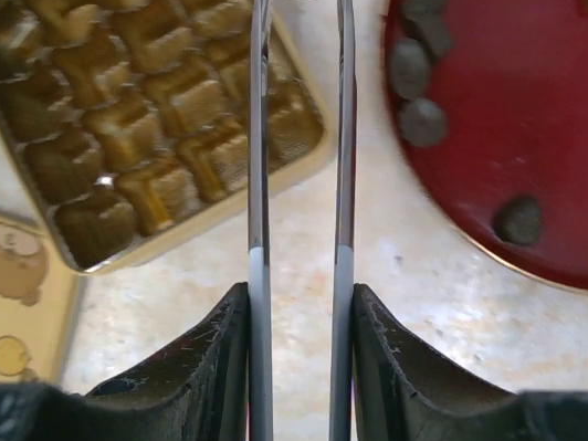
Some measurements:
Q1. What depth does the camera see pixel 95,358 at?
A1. 35.0 cm.

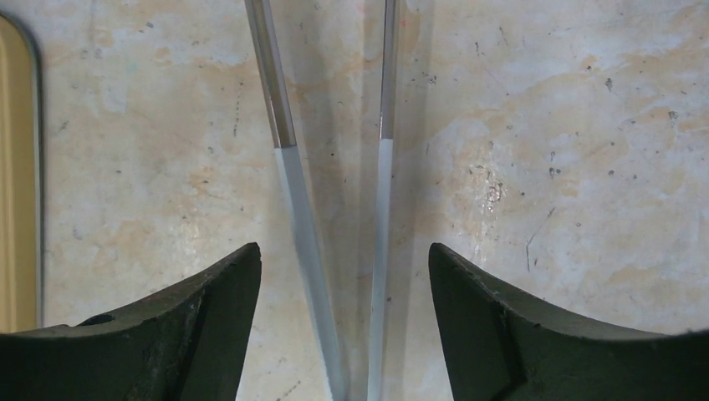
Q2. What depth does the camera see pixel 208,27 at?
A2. 15.8 cm.

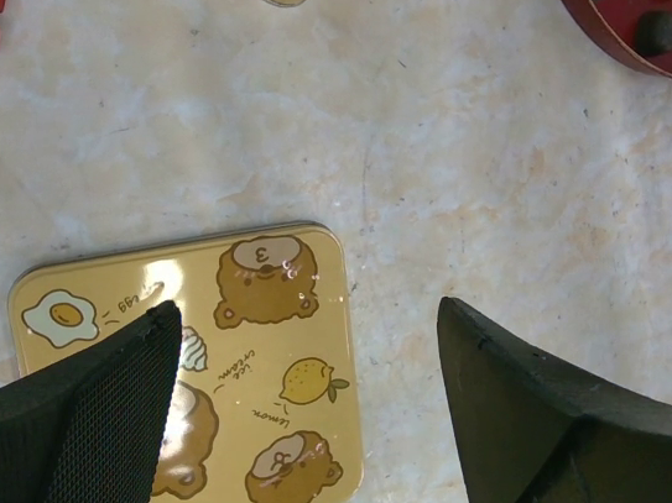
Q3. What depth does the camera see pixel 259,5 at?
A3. 29.7 cm.

